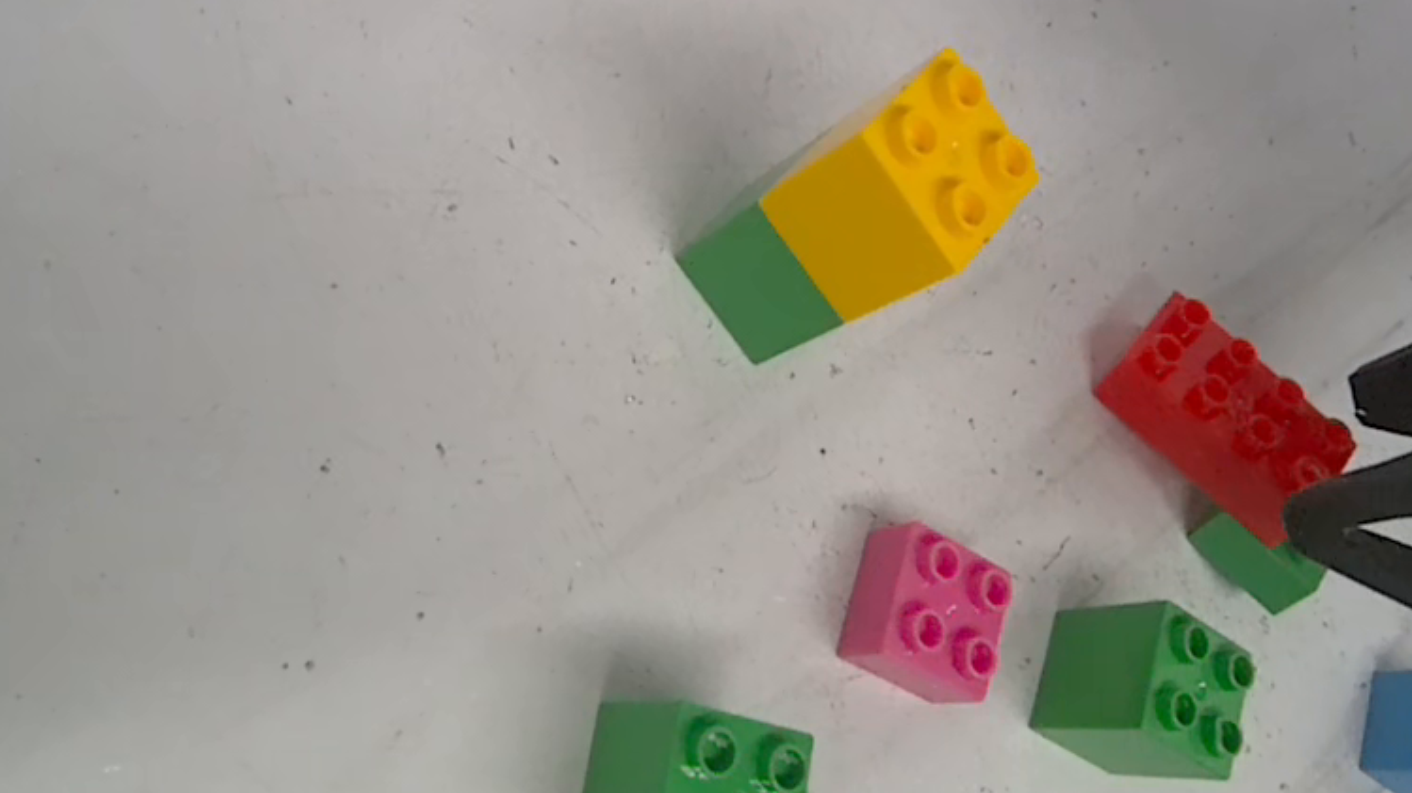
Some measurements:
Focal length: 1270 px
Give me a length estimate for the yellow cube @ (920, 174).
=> 4.7 cm
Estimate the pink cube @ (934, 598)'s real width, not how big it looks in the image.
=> 3.7 cm
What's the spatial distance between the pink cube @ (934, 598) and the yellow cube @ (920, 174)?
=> 10.1 cm
